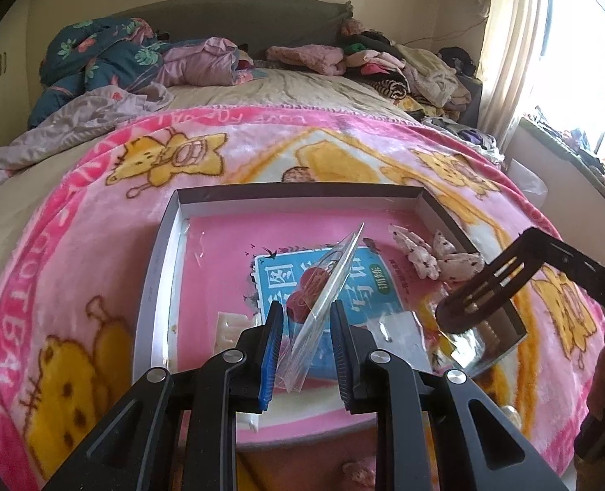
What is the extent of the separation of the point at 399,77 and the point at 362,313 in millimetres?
1608

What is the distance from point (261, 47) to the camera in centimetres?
134.7

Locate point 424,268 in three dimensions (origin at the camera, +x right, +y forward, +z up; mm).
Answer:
(108, 206, -20)

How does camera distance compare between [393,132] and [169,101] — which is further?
[169,101]

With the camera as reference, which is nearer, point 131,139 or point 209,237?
point 209,237

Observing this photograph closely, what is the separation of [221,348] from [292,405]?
2.43 inches

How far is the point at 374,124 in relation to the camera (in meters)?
0.599

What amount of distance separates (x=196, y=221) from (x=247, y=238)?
0.200 feet

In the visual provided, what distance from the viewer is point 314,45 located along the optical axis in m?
1.250

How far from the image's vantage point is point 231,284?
206 mm

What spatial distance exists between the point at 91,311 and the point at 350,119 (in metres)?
0.639

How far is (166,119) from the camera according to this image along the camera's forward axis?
428 mm

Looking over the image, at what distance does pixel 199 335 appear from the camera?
170mm

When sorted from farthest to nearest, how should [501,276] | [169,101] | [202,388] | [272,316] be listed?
1. [169,101]
2. [501,276]
3. [272,316]
4. [202,388]

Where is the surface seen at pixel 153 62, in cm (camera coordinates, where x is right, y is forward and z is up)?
(-62.2, 70.6, 76.3)

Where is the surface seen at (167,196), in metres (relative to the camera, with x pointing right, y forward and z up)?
(-0.165, 0.277, 0.061)

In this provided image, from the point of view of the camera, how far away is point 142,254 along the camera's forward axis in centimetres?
20.9

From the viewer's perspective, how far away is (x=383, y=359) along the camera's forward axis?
7.4 centimetres

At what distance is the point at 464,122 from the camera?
1373 millimetres

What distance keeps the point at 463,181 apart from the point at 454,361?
434 mm

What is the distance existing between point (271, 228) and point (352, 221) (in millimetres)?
93

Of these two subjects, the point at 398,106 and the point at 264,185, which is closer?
the point at 264,185

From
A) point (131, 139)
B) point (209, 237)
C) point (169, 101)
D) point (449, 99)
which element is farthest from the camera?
point (449, 99)
